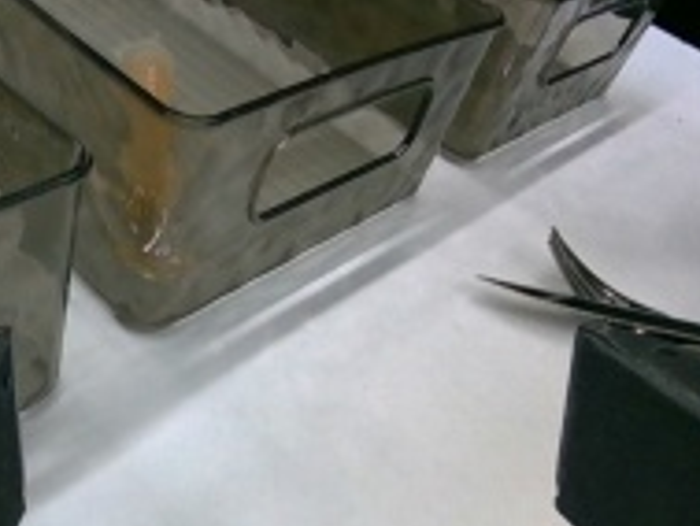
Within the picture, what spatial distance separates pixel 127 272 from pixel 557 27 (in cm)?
20.4

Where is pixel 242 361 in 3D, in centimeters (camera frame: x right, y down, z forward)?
(-3.3, 3.0, 23.8)

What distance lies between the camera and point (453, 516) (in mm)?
221

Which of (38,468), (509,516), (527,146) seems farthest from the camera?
(527,146)

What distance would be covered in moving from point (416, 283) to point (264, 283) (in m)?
0.058

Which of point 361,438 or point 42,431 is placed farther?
point 361,438

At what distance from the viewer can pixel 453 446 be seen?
0.240m

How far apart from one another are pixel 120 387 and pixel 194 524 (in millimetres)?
46

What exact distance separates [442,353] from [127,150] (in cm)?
12.6

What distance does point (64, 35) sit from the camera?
0.197 m

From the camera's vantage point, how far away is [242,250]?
0.797 ft

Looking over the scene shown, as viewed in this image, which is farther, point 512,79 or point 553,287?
point 512,79

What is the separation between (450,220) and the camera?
1.081ft

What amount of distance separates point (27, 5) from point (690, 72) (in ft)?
1.420

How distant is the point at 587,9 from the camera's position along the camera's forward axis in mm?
349

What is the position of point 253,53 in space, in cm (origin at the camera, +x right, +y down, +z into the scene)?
(-4.5, -9.5, 37.0)

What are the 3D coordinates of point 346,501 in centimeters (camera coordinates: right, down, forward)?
(-0.1, 6.4, 21.2)

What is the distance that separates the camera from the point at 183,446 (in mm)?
208

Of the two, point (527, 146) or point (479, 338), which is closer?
point (479, 338)

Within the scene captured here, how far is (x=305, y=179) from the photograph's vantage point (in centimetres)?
31.4

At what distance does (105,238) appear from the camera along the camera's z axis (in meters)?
0.222

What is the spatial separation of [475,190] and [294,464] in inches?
6.82

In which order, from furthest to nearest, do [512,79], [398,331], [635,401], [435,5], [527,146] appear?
[527,146] > [512,79] > [435,5] > [398,331] > [635,401]
